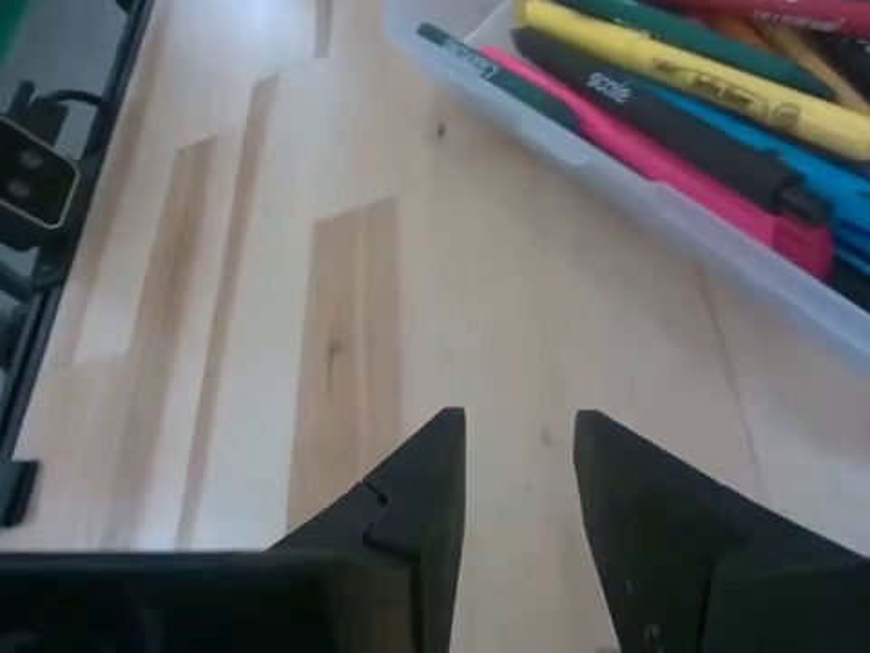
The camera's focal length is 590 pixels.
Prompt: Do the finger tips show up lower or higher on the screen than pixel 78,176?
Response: In the picture, the finger tips appear lower than pixel 78,176.

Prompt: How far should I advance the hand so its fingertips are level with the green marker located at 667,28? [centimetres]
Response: Close to 9.2 centimetres.

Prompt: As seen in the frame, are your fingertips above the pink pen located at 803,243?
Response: No.

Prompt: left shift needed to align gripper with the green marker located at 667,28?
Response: no

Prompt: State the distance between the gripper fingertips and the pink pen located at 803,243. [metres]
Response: Around 0.074 metres, I'd say.

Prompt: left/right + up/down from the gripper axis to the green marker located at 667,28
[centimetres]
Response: Move the gripper 4.7 centimetres right and 7.8 centimetres up.

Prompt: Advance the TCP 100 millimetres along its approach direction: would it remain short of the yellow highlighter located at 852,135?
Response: no

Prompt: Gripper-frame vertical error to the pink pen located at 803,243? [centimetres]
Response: The up/down offset of the pink pen located at 803,243 from the tool axis, in the gripper's frame, is 2.9 centimetres up.

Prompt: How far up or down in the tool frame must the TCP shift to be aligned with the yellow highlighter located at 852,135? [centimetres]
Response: It's 5.1 centimetres up.

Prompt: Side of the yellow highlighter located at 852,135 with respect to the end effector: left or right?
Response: Right, as far as I can tell.

